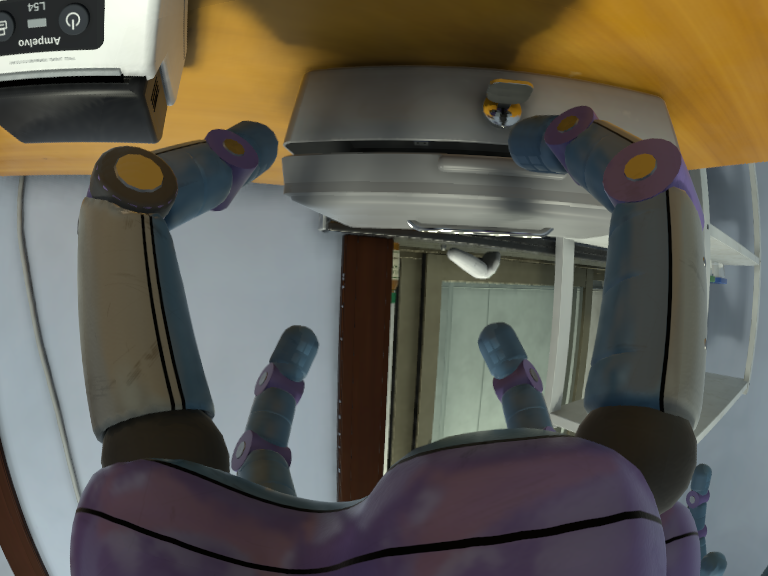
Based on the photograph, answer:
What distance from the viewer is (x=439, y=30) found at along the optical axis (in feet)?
0.536

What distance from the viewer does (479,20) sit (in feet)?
0.494

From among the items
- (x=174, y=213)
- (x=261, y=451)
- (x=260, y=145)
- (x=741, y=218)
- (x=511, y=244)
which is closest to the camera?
(x=174, y=213)

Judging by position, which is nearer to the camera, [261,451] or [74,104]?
[74,104]

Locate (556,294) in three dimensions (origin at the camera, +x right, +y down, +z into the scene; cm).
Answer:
(37.2, 1.4, 77.0)

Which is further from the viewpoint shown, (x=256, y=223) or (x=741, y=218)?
(x=741, y=218)

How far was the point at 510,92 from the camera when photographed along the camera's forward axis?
0.540ft

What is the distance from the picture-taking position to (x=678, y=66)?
0.475 feet

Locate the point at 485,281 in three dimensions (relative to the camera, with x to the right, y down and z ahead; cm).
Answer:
(24.7, -1.6, 91.1)

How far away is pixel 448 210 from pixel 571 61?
11.6 centimetres

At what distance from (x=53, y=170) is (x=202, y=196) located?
1.622 ft

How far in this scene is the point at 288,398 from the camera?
0.180 meters

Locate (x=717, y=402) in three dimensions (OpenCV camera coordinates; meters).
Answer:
(0.877, 0.301, 0.706)

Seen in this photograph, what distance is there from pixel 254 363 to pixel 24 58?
52.4 cm

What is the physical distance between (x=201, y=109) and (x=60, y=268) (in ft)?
1.219

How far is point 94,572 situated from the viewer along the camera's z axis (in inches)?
1.07

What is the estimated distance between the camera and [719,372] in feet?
3.576

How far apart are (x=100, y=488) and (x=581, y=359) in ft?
4.253

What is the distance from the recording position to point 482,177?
19.3 centimetres

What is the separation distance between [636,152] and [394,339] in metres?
0.800

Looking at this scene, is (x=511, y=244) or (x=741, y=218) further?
(x=741, y=218)

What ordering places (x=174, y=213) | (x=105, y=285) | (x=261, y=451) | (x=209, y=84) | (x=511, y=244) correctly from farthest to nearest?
1. (x=511, y=244)
2. (x=209, y=84)
3. (x=261, y=451)
4. (x=174, y=213)
5. (x=105, y=285)

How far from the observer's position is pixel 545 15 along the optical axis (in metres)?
0.137
